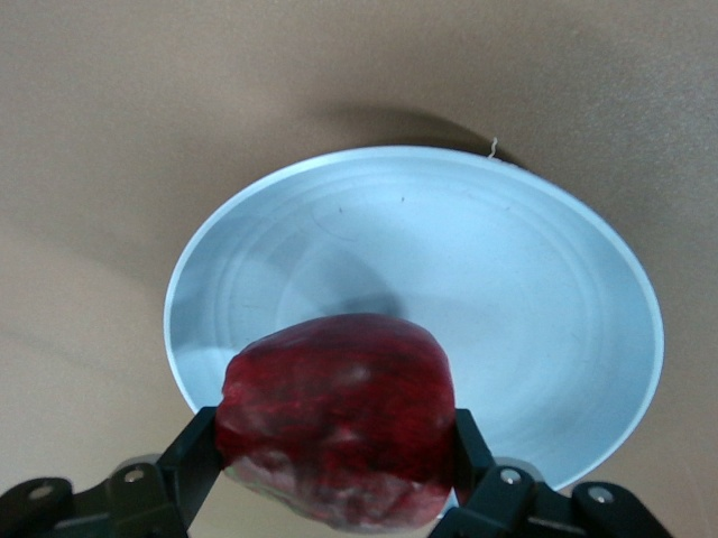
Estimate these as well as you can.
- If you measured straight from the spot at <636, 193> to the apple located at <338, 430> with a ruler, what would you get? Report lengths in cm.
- Best guess: 13.2 cm.
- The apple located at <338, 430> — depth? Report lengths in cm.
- Somewhere near 12.6 cm.
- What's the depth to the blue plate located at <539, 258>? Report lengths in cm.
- It's roughly 16.6 cm from the lens.
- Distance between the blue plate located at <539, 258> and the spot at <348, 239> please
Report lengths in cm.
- The distance is about 7.4 cm.
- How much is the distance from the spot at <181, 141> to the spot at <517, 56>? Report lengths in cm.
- It's about 12.1 cm.
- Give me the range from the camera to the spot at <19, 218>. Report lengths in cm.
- Roughly 18.8 cm.
